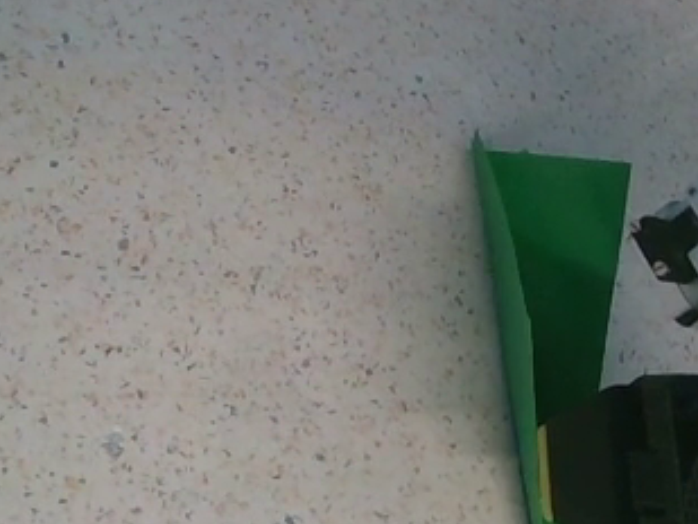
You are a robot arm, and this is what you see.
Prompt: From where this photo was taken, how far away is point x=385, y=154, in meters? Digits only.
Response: 0.396

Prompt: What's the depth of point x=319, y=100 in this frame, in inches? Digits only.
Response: 15.1

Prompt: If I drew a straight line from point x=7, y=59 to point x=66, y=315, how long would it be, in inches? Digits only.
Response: 3.8

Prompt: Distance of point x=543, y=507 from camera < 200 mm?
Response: No.

